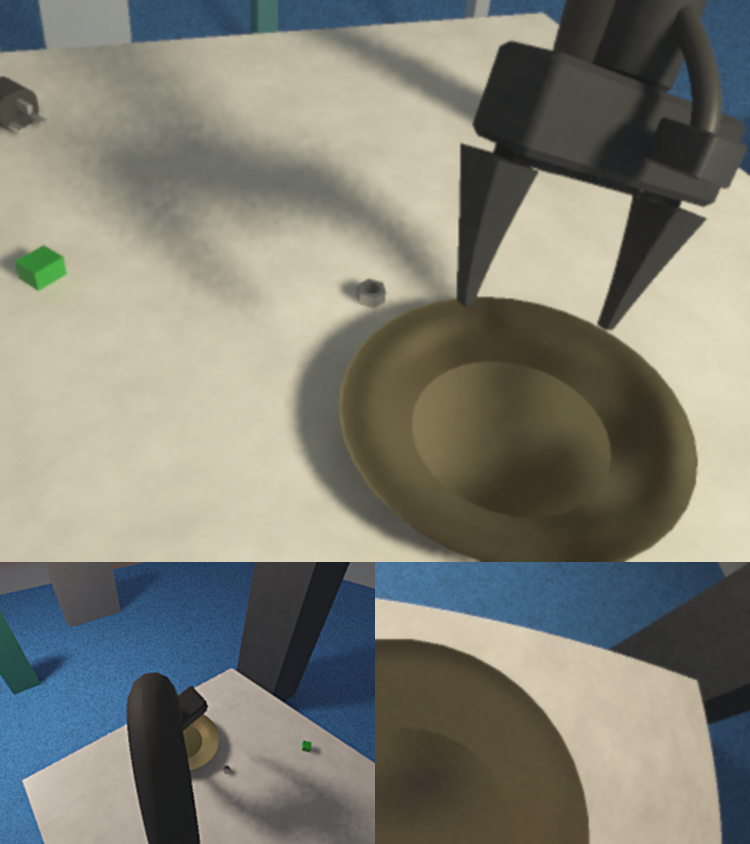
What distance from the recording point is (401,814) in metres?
0.162

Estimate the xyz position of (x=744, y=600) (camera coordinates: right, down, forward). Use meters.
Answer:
(0.641, -0.341, 1.077)

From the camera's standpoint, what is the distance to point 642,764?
30.9 cm

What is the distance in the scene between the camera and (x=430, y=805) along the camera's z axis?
174mm

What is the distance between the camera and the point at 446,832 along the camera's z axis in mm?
175

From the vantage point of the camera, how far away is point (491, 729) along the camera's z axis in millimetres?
207

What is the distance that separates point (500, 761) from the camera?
0.208m

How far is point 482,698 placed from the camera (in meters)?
0.205

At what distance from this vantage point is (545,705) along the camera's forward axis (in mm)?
255

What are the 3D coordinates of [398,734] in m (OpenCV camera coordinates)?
(-0.088, 0.017, 0.175)

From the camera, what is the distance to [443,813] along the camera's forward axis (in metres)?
0.177
